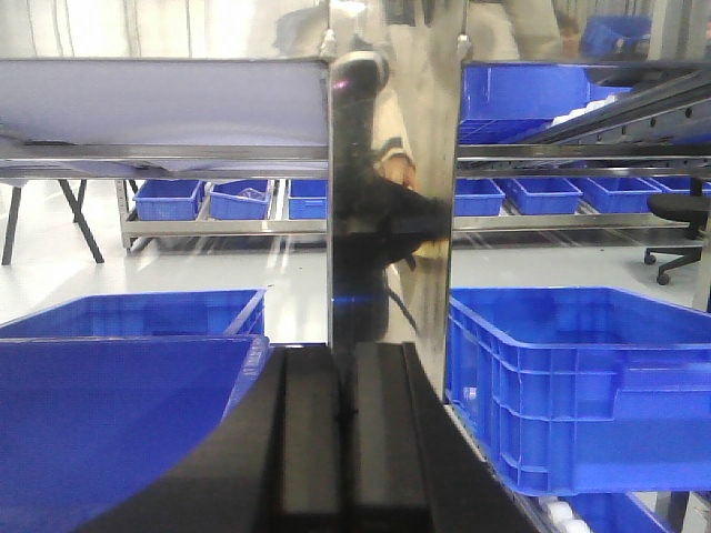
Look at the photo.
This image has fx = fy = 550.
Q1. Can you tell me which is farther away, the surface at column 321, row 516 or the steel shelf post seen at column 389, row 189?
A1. The steel shelf post seen at column 389, row 189.

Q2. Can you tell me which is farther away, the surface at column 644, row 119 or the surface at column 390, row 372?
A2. The surface at column 644, row 119.

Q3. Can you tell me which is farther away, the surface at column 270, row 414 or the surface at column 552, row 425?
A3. The surface at column 552, row 425.

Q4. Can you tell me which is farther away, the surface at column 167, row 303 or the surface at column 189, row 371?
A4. The surface at column 167, row 303.

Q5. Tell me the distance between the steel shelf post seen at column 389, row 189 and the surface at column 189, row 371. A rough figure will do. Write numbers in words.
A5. Three hundred fifty-nine millimetres.

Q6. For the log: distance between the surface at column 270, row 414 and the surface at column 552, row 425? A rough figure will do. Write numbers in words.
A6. Five hundred twenty-two millimetres.

